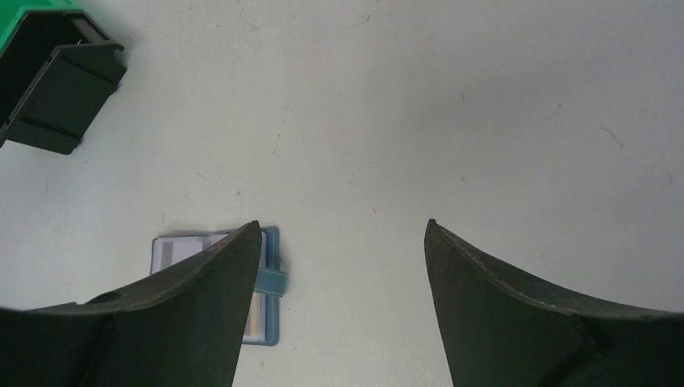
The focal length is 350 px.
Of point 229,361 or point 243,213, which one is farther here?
point 243,213

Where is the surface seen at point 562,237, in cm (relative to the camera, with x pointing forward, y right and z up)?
(23.7, 15.0, -3.0)

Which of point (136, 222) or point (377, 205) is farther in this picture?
point (136, 222)

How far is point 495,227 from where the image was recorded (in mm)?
255

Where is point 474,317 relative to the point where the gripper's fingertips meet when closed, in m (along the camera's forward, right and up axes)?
(-0.055, 0.037, -0.017)

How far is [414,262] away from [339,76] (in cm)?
18.7

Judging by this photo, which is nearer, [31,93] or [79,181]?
[31,93]

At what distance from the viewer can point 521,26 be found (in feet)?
0.906

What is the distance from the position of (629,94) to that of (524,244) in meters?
0.126

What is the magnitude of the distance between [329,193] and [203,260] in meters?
0.214

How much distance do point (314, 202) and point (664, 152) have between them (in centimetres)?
25.5

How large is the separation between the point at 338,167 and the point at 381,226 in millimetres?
67

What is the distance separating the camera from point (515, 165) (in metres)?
0.258

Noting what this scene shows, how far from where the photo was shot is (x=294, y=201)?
32.5cm

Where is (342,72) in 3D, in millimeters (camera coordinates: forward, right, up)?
(333, -2, 116)

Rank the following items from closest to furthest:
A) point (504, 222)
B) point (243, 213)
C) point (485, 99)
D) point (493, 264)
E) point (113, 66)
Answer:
point (493, 264) < point (504, 222) < point (485, 99) < point (243, 213) < point (113, 66)

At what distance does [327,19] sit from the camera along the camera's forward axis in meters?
0.351

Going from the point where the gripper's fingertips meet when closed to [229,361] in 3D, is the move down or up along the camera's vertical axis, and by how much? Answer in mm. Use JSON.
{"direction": "down", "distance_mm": 37}

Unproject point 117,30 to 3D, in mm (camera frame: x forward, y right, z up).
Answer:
(491, -325, 234)

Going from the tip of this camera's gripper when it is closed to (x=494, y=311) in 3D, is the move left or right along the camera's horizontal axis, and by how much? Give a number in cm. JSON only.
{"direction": "right", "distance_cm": 3.7}

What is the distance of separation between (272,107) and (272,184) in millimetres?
81

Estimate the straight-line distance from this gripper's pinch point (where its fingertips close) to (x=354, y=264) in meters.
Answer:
0.148

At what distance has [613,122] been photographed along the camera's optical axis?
0.784ft

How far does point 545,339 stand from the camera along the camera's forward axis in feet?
0.201

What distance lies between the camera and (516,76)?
10.62 inches

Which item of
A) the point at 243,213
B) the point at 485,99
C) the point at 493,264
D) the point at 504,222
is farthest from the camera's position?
the point at 243,213

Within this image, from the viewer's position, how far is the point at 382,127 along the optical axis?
0.305m
